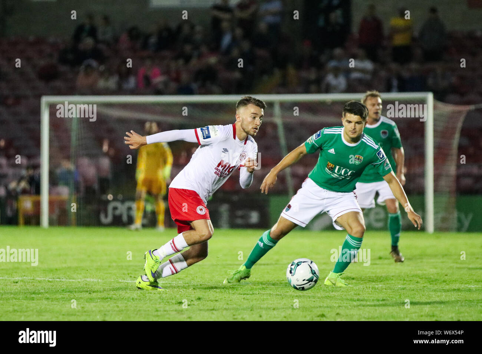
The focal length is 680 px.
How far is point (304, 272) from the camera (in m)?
5.965
